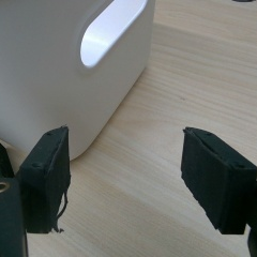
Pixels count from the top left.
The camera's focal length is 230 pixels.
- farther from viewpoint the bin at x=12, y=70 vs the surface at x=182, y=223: The surface at x=182, y=223
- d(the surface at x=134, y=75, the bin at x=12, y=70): 14.0 centimeters
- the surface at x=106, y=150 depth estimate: 20.6 centimeters
